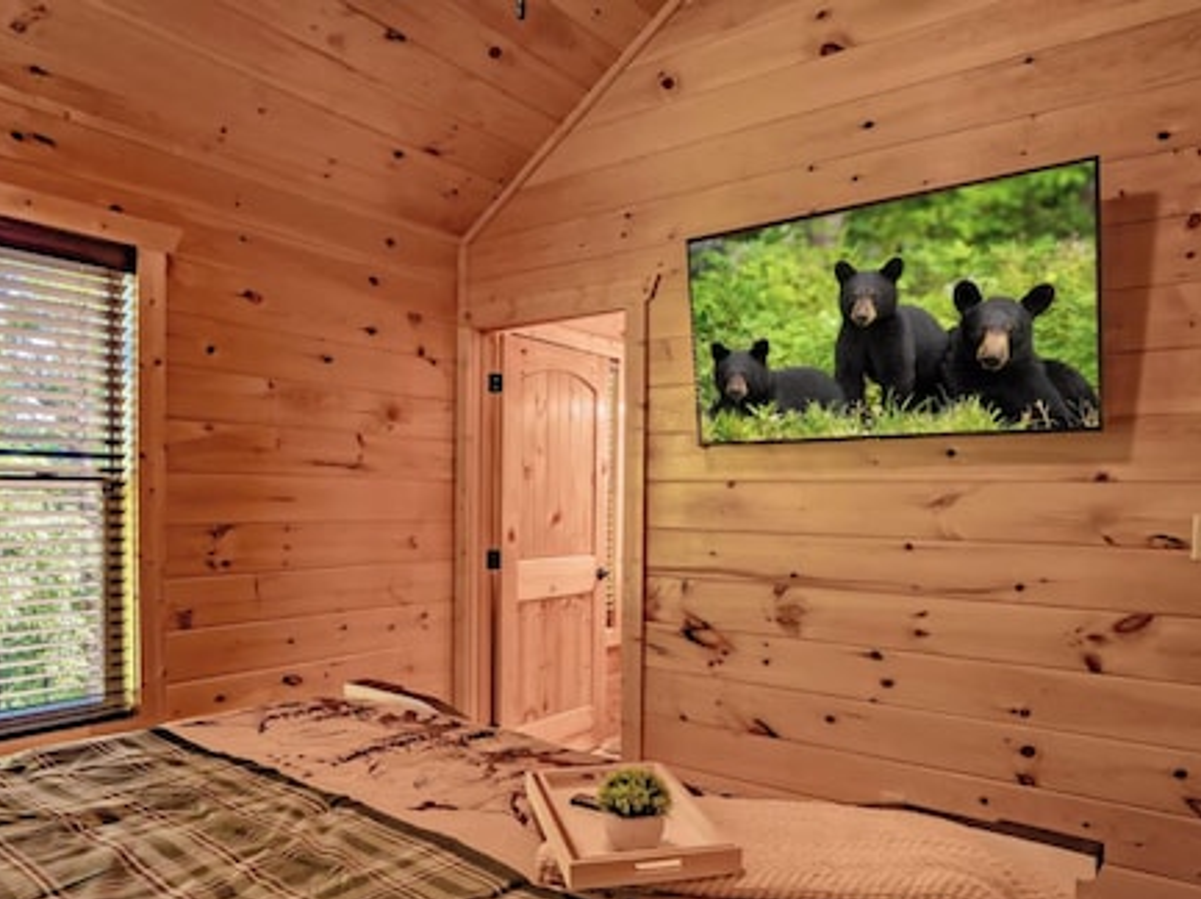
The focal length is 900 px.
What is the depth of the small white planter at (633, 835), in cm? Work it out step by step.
Opposite edges: (604, 831), (664, 832)
Physical size ≈ 8.7 cm
Apparent size = √((664 - 604)² + (832 - 831)²) = 60 px
Depth = focal length · physical size / apparent size = 900 · 8.7 / 60 = 130.5 cm
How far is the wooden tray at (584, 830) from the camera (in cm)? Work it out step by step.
Opposite edges: (536, 869), (743, 853)
Physical size ≈ 29.5 cm
Apparent size = √((743 - 536)² + (869 - 853)²) = 208 px
Depth = focal length · physical size / apparent size = 900 · 29.5 / 208 = 127.6 cm
